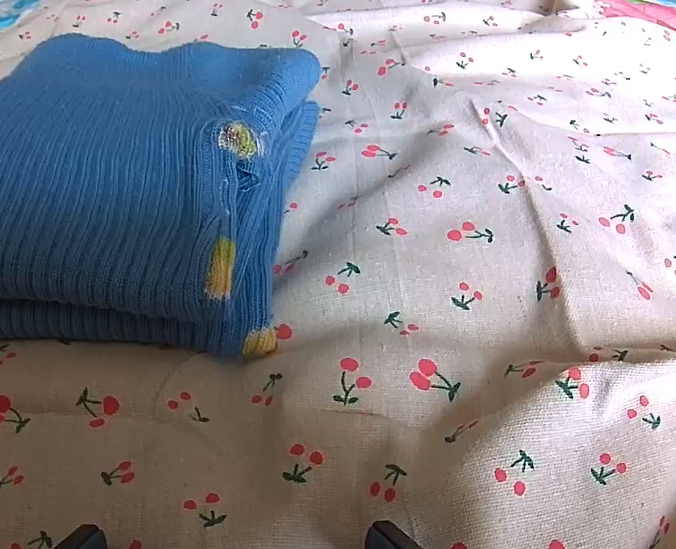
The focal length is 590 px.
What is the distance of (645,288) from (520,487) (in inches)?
4.50

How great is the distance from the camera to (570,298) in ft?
0.69

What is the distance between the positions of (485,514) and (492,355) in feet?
0.24

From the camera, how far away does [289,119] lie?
28.4 centimetres

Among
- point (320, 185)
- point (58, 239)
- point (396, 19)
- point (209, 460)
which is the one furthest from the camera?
point (396, 19)

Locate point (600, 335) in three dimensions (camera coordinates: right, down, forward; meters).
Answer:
(0.097, 0.018, 0.202)

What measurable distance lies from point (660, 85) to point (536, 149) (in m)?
0.21

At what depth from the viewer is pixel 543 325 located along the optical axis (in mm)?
215

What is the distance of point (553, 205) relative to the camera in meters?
0.24

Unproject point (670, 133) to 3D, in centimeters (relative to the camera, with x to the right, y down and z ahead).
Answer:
(21.5, -9.9, 33.0)

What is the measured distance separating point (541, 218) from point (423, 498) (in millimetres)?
135

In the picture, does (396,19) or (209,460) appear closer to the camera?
(209,460)

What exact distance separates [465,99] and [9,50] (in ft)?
1.29

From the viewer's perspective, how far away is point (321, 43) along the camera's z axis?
39.2 cm

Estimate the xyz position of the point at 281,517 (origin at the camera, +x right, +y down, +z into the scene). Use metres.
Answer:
(-0.014, 0.066, 0.151)

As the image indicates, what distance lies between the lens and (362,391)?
0.19m

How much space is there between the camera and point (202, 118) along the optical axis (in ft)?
0.74

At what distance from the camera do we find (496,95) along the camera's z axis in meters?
0.34

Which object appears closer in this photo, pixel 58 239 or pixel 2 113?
pixel 58 239

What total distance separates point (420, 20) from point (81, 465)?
1.422 ft

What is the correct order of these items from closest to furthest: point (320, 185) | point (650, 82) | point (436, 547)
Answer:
point (436, 547) < point (320, 185) < point (650, 82)

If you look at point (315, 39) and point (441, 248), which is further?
point (315, 39)

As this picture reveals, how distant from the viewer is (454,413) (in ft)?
0.62
